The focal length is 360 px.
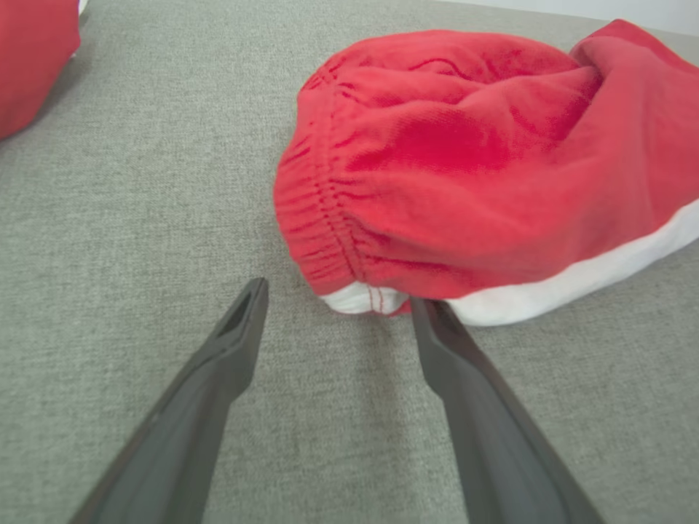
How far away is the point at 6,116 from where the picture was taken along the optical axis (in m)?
0.13

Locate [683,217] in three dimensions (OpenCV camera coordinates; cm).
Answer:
(12.5, -1.7, 13.4)

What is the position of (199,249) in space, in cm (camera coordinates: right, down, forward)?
(-5.3, -0.4, 12.3)

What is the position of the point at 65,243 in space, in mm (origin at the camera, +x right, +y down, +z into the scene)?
(-99, -6, 117)

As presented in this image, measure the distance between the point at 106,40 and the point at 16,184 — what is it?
108 mm

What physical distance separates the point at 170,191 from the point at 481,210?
11.2cm

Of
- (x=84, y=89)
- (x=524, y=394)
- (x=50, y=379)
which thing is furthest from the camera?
(x=84, y=89)

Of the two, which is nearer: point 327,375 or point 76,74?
point 327,375

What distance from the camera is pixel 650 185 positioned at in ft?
0.40

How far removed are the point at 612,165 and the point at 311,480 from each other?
0.12m

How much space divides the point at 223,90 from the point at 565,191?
0.503 feet

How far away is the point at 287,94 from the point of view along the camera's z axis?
0.17m

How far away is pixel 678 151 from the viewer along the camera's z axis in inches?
4.95

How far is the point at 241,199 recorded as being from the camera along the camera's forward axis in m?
0.14

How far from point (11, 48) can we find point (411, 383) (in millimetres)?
193

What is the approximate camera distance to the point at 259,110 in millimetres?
163

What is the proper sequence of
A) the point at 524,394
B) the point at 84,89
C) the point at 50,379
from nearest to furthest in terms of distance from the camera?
1. the point at 50,379
2. the point at 524,394
3. the point at 84,89

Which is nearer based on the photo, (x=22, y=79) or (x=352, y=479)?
(x=352, y=479)

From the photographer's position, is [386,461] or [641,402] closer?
[386,461]

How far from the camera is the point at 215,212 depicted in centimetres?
13.1

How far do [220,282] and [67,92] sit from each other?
12.8 cm

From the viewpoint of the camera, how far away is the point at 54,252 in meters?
0.12

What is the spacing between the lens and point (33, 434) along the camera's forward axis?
9.3 cm
